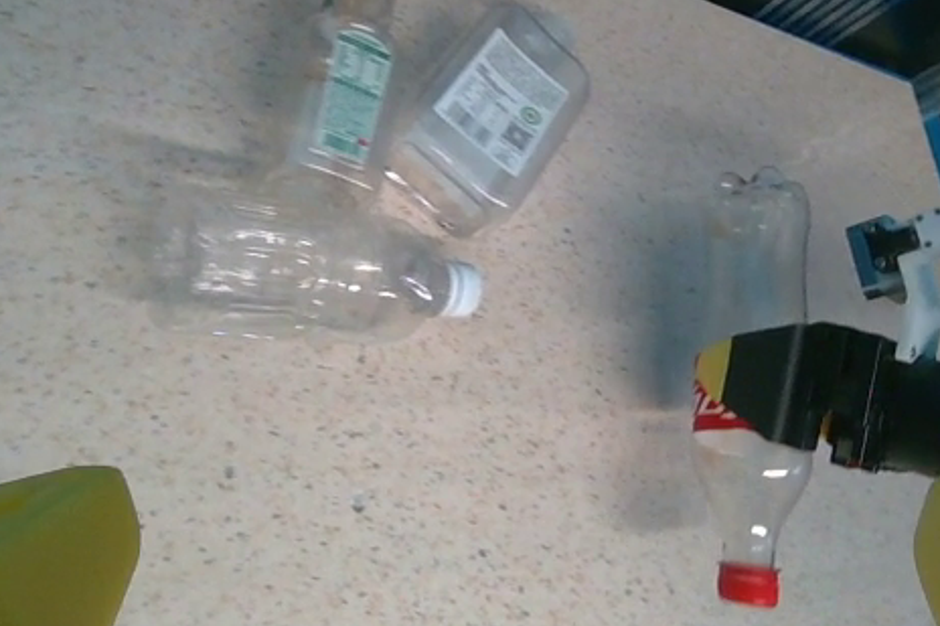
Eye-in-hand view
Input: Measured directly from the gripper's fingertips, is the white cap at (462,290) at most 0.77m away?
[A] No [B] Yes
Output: B
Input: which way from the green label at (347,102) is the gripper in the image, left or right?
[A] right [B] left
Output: A
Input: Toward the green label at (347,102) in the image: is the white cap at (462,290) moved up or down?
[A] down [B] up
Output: B
